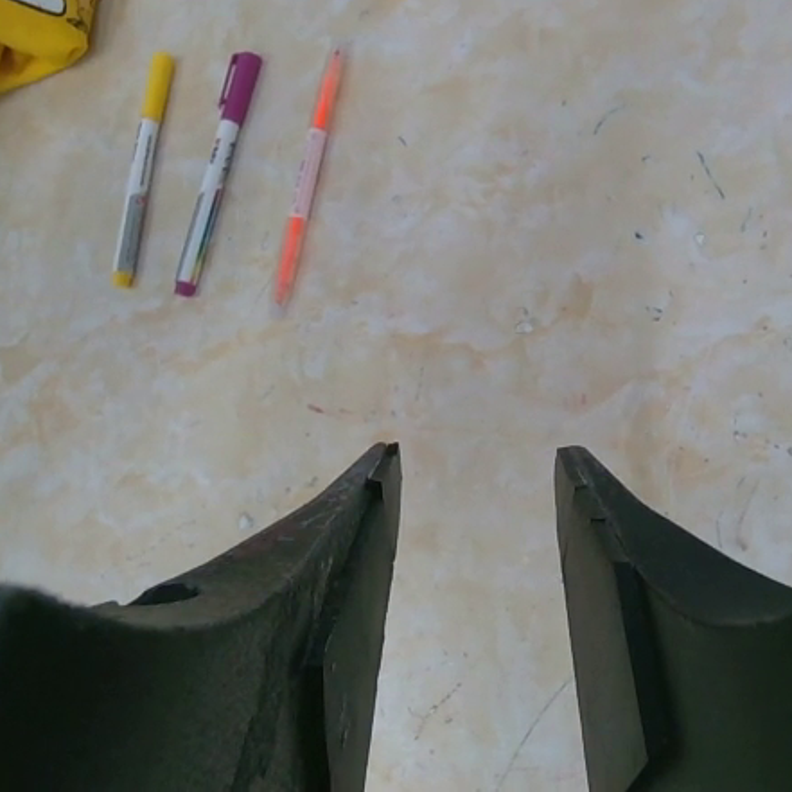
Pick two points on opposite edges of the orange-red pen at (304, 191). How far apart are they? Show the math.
Actual span ~ 13.9 cm
Edge pixels: (279, 302), (337, 50)
Span in the image = sqrt((337 - 279)**2 + (302 - 50)**2) = 259 px
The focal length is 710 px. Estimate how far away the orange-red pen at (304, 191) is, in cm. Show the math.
Distance = focal length * actual span / span in the image = 710 * 13.9 / 259 = 38.1 cm
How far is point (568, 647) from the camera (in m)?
0.286
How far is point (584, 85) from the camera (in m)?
0.325
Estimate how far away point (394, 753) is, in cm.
30.4
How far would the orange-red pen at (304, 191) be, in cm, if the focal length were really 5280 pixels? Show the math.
Distance = focal length * actual span / span in the image = 5280 * 13.9 / 259 = 283.4 cm
